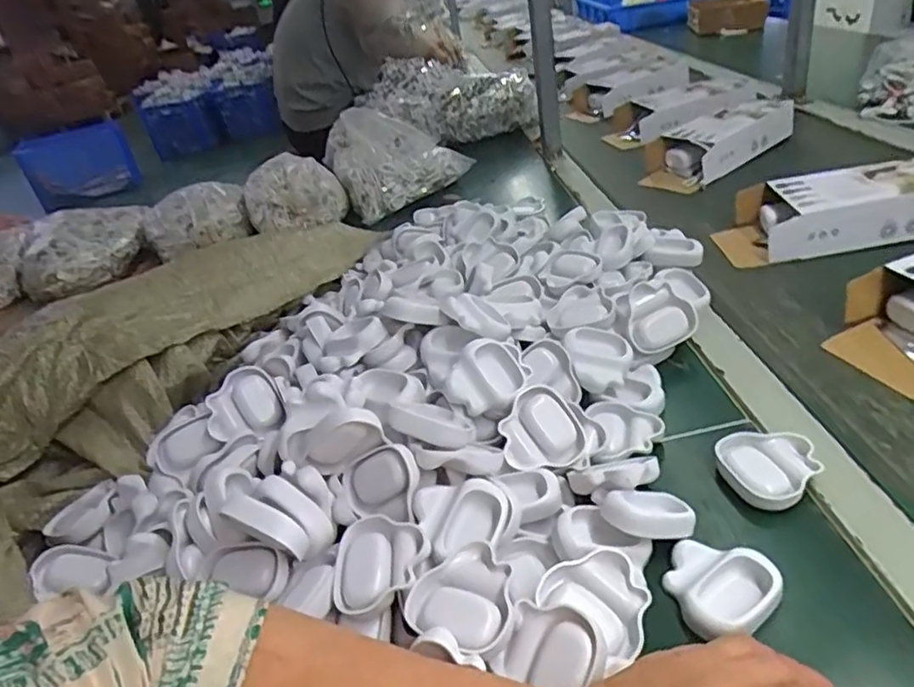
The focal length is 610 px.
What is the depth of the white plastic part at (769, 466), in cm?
43.5
